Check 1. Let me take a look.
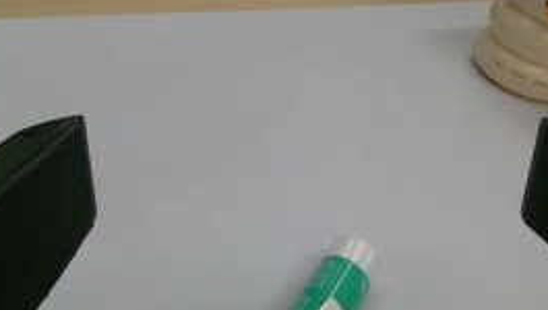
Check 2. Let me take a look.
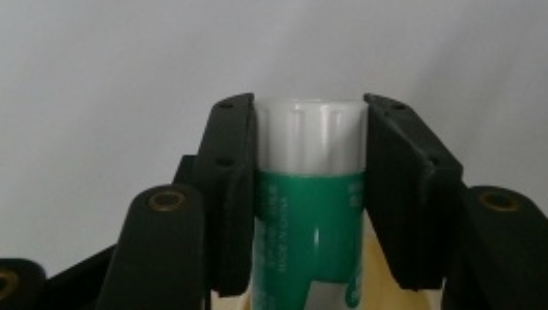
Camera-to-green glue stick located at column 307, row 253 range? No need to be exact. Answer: 96 mm from the camera.
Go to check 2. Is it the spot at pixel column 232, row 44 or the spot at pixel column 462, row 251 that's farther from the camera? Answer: The spot at pixel column 232, row 44 is deeper.
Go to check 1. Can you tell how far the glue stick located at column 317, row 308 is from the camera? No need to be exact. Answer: Looks like 187 mm.
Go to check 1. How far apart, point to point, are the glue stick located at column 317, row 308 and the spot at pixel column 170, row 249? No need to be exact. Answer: Around 81 mm.
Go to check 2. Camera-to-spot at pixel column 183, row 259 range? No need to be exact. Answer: 62 mm from the camera.
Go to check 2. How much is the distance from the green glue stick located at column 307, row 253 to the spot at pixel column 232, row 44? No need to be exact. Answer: Around 208 mm, point to point.
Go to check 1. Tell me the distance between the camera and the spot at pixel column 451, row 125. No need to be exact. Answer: I'd estimate 341 mm.
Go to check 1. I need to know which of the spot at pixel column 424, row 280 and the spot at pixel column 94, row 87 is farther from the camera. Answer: I'd go with the spot at pixel column 94, row 87.
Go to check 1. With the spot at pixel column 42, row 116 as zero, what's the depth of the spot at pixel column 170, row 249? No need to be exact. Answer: Looks like -54 mm.
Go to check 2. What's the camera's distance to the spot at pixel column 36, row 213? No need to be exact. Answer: The spot at pixel column 36, row 213 sits about 259 mm away.
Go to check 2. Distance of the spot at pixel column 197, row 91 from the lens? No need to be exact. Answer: Somewhere near 275 mm.
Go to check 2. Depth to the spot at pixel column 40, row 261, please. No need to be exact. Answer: Roughly 259 mm from the viewpoint.
